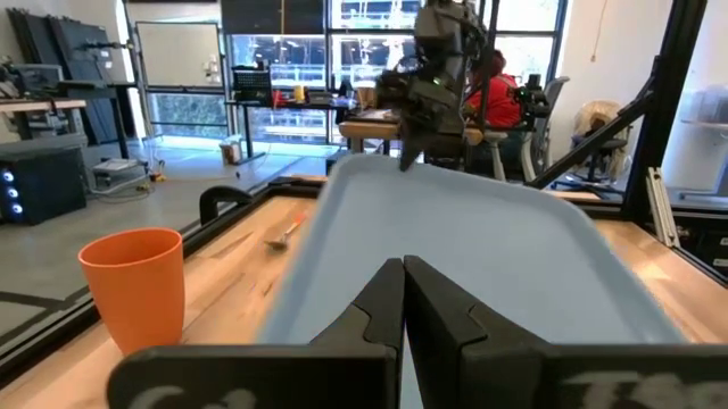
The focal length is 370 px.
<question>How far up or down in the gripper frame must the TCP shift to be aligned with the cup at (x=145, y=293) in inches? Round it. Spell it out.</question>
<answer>Down five inches</answer>
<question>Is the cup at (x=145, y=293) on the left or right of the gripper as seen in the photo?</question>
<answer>Left</answer>
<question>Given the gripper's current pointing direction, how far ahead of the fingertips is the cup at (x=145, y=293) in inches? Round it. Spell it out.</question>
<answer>Seven inches</answer>
